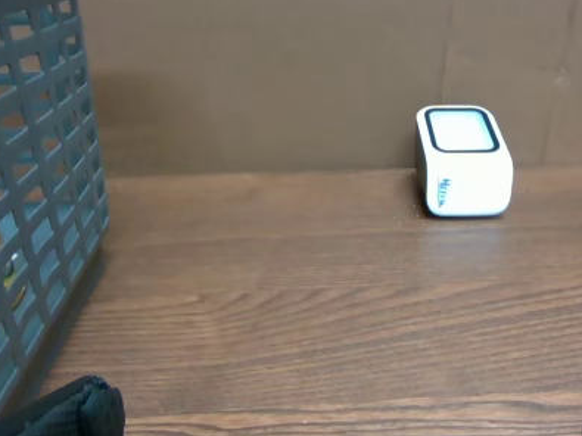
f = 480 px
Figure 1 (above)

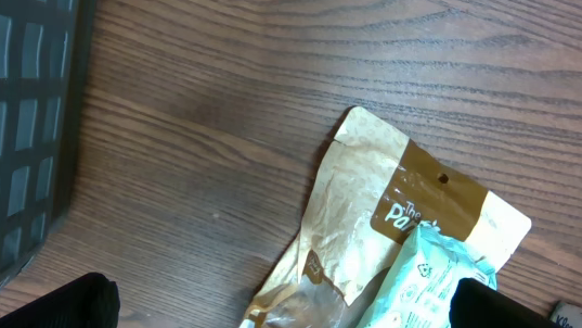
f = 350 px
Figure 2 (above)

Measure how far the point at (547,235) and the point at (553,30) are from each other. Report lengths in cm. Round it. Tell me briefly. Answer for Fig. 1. Approximately 26 centimetres.
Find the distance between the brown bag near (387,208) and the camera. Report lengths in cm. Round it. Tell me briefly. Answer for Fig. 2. Around 22 centimetres.
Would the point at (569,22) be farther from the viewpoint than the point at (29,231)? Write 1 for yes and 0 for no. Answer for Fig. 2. 1
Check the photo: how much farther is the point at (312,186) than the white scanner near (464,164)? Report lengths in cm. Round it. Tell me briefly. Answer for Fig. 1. Something like 11 centimetres.
